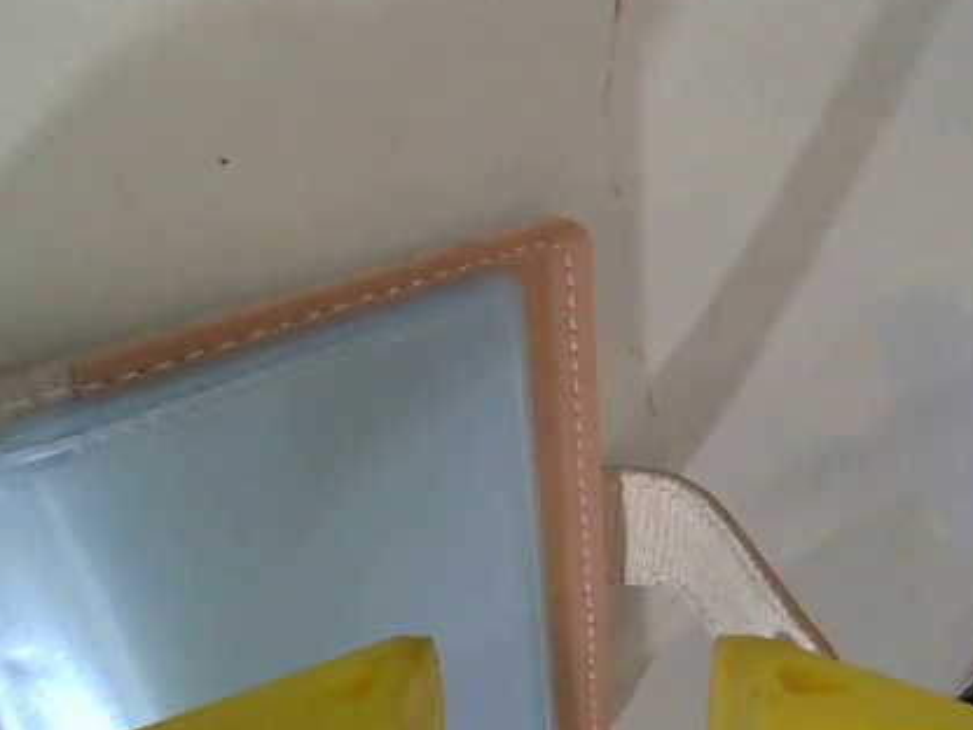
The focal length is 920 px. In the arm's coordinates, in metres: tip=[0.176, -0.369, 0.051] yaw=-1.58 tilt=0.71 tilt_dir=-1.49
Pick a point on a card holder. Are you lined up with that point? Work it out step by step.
Card holder: pixel (256, 459)
Where the gripper would land if it went straight down: (453, 582)
Gap right in the image ≈ -0.020 m
Gap up in the image ≈ 0.025 m
Image right, in the arm's axes = (cos(yaw), sin(yaw)) = (cos(-1.58), sin(-1.58)) = (-0.009, -1.000)
Image up, in the arm's axes = (-sin(yaw), cos(yaw)) = (1.000, -0.009)
Move = gap right × image right + gap up × image up = -0.020 × (-0.009, -1.000) + 0.025 × (1.000, -0.009) = (0.025, 0.020) m
Goal = tip + move = (0.176, -0.369) + (0.025, 0.020) = (0.201, -0.349) m
Distance to move = √(0.025² + 0.020²) = 0.032 m
Lined up (within 0.02 m)? 0.032 ≥ 0.02, so no
